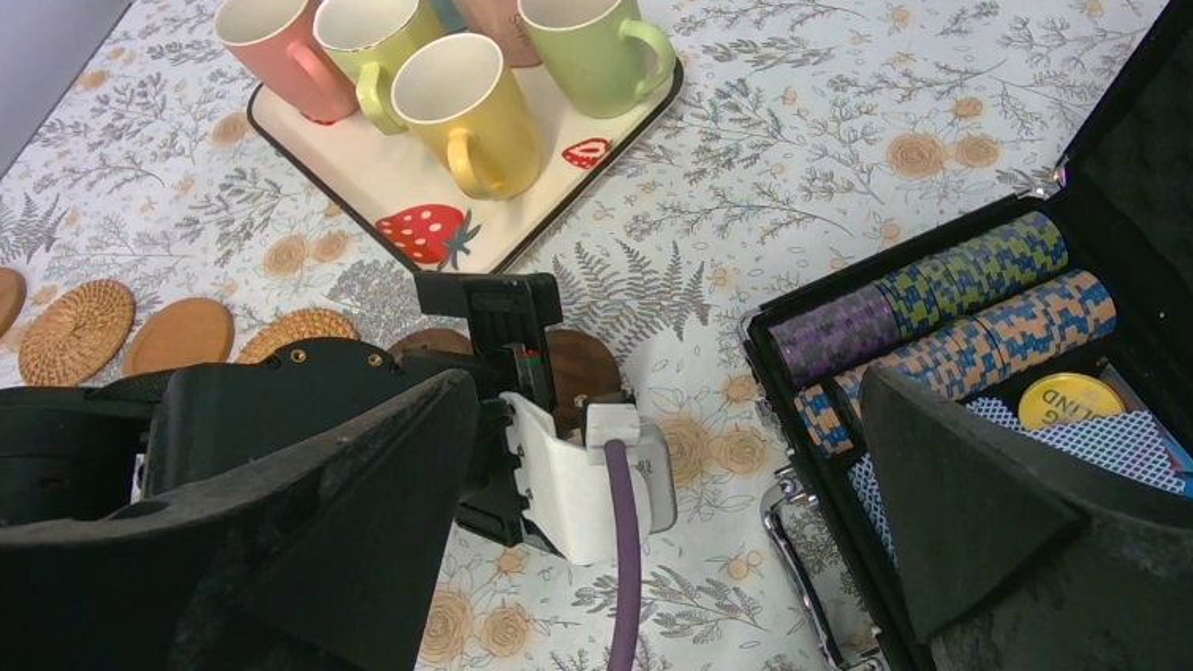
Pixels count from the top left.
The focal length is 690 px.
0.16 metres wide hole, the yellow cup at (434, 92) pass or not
yes
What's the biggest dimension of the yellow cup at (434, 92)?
0.116 metres
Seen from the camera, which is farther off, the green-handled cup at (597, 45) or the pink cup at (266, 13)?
the pink cup
